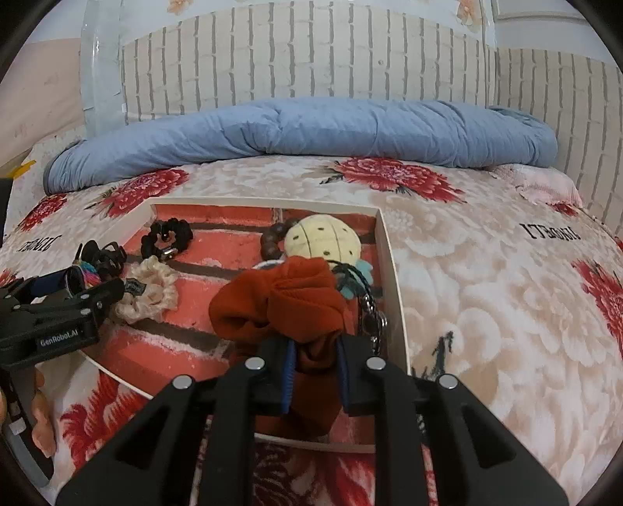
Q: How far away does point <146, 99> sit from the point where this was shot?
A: 72.0 centimetres.
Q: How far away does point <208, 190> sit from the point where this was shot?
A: 38.9 centimetres.
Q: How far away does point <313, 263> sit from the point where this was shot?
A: 12.0 centimetres.
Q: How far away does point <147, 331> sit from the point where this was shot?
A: 15.7 centimetres.
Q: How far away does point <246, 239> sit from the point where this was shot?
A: 26.4 centimetres.
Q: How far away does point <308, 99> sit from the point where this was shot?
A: 61.4 centimetres.
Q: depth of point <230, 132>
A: 51.4 centimetres.
